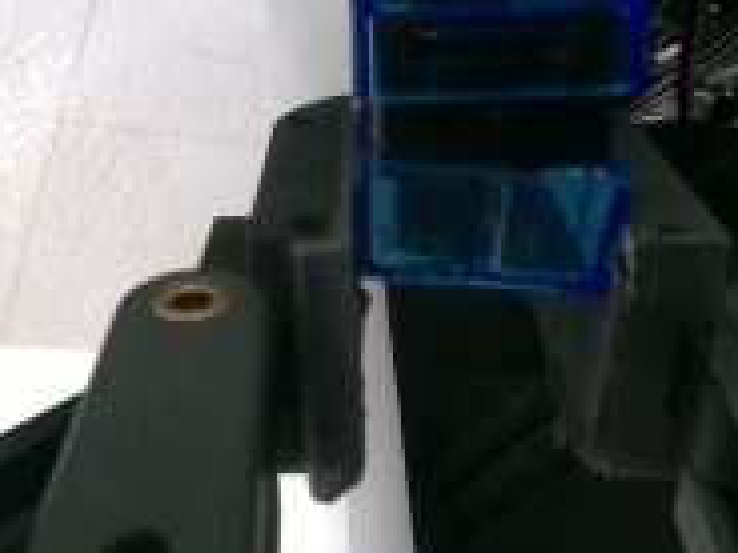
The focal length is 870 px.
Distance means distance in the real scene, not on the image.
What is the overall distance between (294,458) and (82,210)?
0.200m

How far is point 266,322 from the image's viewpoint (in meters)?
0.078

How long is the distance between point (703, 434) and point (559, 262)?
23 millimetres

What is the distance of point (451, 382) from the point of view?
0.861ft

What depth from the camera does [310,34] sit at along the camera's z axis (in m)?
0.362

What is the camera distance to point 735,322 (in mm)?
80

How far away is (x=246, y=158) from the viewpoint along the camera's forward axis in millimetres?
303

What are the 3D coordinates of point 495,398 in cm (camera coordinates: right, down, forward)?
(3.7, 3.5, 25.1)

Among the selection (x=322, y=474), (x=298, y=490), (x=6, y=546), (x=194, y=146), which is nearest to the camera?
(x=6, y=546)

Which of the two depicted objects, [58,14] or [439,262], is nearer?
[439,262]

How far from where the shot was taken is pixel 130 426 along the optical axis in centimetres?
6.5

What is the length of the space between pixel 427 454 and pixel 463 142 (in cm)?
16.3

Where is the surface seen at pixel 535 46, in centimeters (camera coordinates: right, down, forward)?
(1.8, -2.5, 9.3)

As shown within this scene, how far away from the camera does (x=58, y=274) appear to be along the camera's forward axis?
254mm

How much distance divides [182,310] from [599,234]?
0.044 meters

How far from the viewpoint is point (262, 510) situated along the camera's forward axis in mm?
61

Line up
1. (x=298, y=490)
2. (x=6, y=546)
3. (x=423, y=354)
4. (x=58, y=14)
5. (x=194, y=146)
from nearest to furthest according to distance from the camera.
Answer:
1. (x=6, y=546)
2. (x=298, y=490)
3. (x=423, y=354)
4. (x=194, y=146)
5. (x=58, y=14)

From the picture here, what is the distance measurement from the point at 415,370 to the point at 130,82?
150 mm

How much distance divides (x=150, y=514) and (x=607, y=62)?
65 millimetres

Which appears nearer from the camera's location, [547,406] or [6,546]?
[6,546]

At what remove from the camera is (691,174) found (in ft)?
1.180

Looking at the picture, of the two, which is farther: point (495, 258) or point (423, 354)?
point (423, 354)

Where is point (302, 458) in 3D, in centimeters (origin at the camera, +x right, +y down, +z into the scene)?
(-0.7, 1.9, 9.3)
